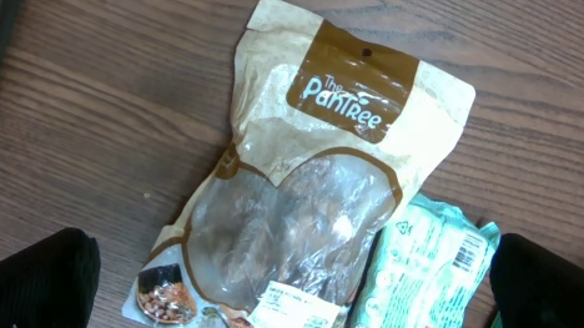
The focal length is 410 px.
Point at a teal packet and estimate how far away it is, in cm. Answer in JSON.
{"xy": [433, 253], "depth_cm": 27.0}
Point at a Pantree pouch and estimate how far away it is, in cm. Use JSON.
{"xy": [347, 112], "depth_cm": 25.1}
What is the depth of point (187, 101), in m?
0.273
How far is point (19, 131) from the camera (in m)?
0.266
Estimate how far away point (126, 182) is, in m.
0.273
